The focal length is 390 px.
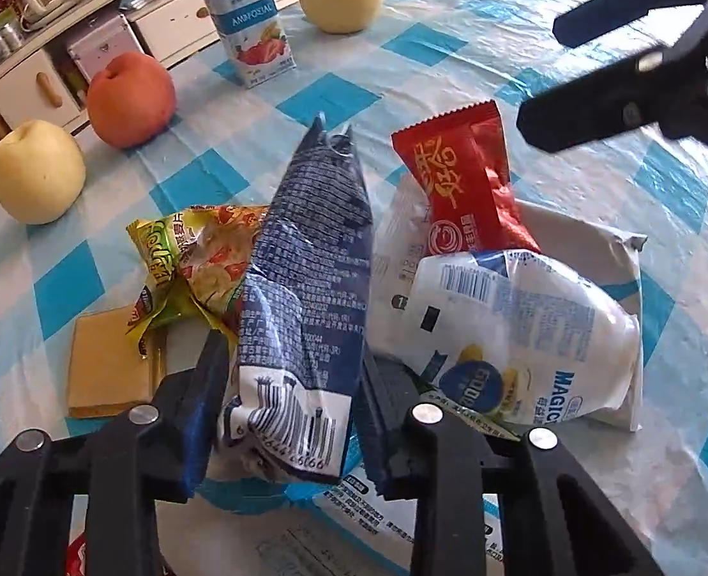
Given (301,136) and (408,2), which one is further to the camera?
(408,2)

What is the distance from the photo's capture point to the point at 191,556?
4.19 inches

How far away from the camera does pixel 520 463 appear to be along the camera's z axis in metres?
0.073

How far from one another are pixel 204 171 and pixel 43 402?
0.599 ft

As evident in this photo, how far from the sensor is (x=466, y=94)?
243 millimetres

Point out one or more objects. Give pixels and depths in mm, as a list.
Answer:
- white pouch (516, 335): 128 mm
- blue printed wrapper (311, 284): 107 mm
- large white bag (586, 252): 151 mm
- yellow-green snack packet (196, 265): 170 mm
- red wrapper (465, 188): 154 mm

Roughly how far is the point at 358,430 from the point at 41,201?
0.887 ft

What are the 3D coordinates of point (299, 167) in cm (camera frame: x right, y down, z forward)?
(-1.7, -3.7, 11.8)

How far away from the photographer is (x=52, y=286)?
207mm

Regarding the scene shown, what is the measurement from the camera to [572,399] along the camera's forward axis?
118mm

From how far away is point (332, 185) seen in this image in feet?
0.388

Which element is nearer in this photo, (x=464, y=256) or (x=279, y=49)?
(x=464, y=256)

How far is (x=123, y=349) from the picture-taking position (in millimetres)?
169

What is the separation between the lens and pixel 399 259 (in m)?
0.173

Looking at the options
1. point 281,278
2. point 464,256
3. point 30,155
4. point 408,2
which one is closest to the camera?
point 281,278

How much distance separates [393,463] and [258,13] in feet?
0.978

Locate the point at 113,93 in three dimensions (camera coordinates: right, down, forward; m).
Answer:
(-0.173, -0.141, 0.221)

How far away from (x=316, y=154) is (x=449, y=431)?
90mm
